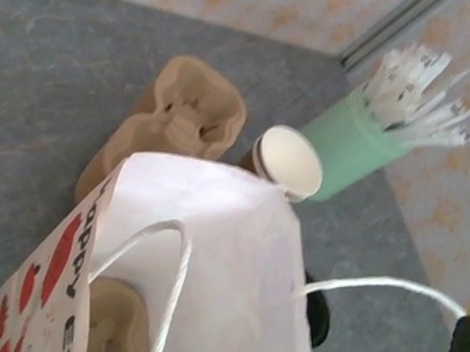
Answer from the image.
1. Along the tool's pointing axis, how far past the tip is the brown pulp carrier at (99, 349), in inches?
Looks like 10.3 in.
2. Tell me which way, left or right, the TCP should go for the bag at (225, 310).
It's right for the bag at (225, 310).
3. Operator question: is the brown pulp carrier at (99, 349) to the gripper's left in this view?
yep
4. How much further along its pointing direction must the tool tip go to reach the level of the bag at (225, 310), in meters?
0.204 m in the pointing direction.
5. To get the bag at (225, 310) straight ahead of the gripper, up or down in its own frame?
Shift down.
